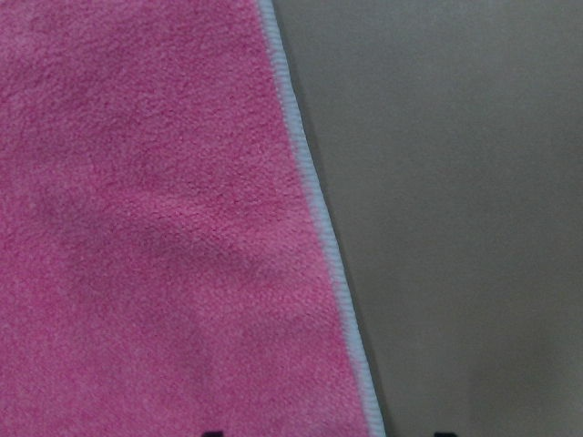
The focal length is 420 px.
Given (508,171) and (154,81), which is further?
(154,81)

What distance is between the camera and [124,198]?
0.573 feet

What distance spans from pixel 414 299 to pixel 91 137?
0.147m

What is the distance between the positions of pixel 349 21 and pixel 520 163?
82 millimetres

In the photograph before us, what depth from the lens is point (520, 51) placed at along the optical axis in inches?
5.89

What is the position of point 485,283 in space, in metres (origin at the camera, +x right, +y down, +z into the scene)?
(0.071, 0.024, 0.154)

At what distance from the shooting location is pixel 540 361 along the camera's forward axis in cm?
15.1

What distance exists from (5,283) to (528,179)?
0.722 ft

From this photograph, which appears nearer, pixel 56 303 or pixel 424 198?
pixel 424 198

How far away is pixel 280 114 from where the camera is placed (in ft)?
0.535

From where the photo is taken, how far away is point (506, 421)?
154 mm

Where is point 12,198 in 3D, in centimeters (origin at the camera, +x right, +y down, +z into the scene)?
(-12.3, -0.8, 18.4)

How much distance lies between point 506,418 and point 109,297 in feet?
0.533

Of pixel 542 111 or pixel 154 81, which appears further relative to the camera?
pixel 154 81

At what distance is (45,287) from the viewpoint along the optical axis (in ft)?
0.600

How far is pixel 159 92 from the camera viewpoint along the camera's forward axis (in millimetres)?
171

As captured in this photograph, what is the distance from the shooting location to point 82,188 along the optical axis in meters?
0.178

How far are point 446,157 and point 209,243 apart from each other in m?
0.097

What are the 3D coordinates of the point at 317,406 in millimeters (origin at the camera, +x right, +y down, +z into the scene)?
(10, 74, 163)

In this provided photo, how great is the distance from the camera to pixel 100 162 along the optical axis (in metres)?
0.177

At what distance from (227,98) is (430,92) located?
78 millimetres
